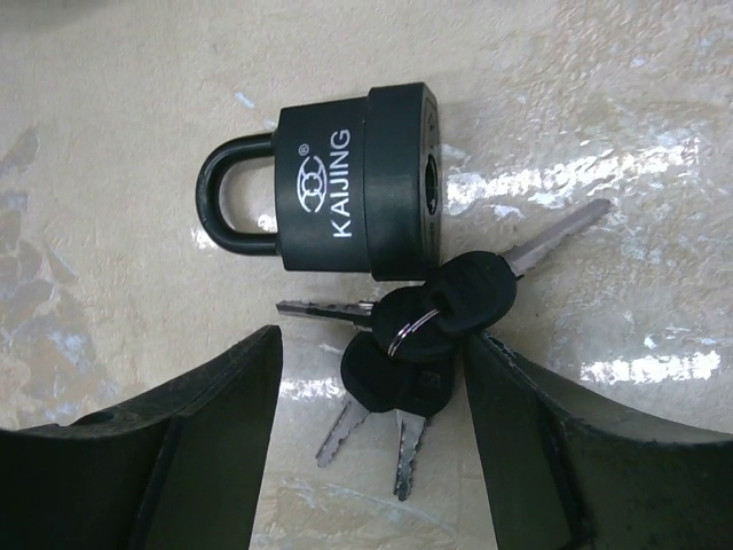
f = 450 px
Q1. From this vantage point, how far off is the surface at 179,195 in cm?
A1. 18.0 centimeters or so.

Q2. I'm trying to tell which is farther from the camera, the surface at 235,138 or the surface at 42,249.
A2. The surface at 42,249 lies farther out.

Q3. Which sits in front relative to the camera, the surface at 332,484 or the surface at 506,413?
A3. The surface at 506,413, I think.

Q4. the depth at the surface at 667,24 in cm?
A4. Looks like 12.8 centimeters.

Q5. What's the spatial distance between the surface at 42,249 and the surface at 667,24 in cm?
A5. 25.5 centimeters or so.

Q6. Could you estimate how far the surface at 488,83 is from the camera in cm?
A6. Maybe 14.3 centimeters.

